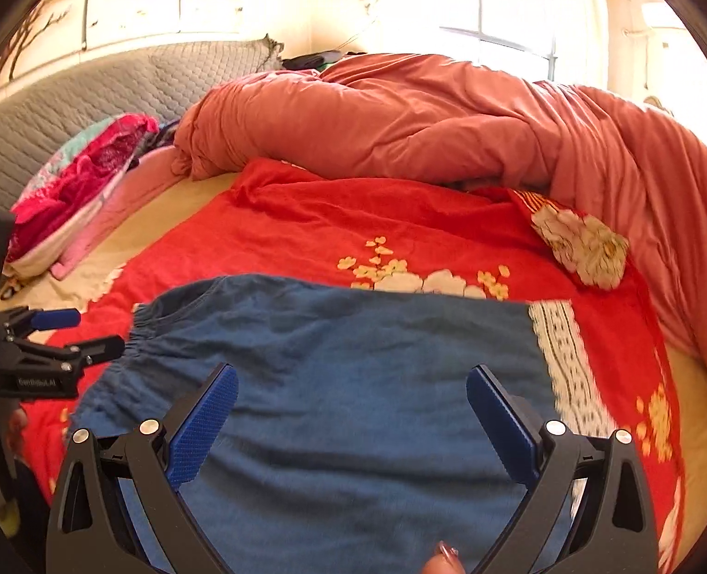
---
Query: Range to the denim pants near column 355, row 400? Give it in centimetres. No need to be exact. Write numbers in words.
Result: Twenty-one centimetres
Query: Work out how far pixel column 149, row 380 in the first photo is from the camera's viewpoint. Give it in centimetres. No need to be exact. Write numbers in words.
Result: Twenty centimetres
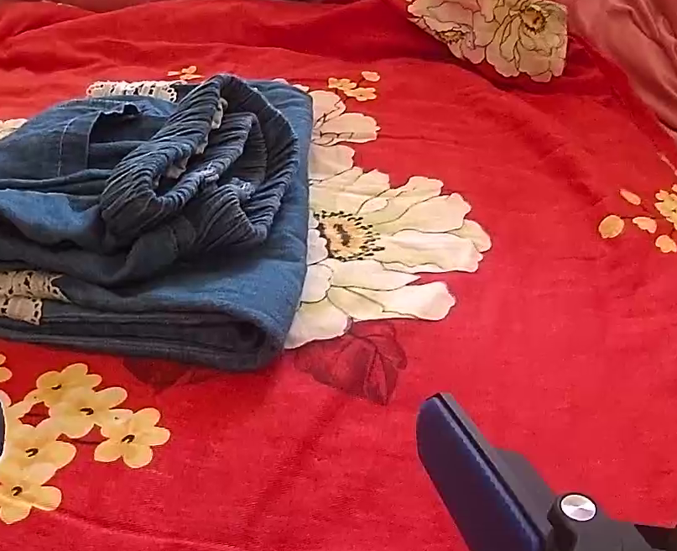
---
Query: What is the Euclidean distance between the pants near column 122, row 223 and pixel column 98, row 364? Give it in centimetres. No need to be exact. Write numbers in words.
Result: Six centimetres
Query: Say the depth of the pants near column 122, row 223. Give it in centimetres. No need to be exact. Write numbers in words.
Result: Nineteen centimetres
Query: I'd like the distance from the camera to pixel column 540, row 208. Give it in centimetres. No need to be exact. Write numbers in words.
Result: Thirty centimetres
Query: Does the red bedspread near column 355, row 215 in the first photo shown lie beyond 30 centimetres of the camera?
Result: Yes
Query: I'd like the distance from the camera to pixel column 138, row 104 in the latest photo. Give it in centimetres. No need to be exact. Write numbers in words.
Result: Twenty-five centimetres
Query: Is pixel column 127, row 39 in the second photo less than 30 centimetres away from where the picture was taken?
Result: No
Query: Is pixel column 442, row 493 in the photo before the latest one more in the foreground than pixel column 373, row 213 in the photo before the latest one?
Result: Yes
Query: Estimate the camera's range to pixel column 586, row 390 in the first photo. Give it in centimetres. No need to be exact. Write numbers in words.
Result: Twenty centimetres
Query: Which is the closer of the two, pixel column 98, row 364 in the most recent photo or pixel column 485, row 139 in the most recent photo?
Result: Pixel column 98, row 364 in the most recent photo
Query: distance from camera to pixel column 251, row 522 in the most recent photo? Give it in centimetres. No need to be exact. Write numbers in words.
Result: Thirteen centimetres
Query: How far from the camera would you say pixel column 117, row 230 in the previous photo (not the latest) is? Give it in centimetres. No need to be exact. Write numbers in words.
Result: Fifty-one centimetres
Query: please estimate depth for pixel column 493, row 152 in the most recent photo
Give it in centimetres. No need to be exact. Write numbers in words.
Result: Thirty-five centimetres
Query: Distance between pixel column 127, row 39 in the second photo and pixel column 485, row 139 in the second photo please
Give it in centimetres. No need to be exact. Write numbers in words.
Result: Thirty-nine centimetres
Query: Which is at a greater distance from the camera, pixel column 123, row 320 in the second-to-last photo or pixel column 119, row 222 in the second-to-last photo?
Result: Pixel column 119, row 222 in the second-to-last photo
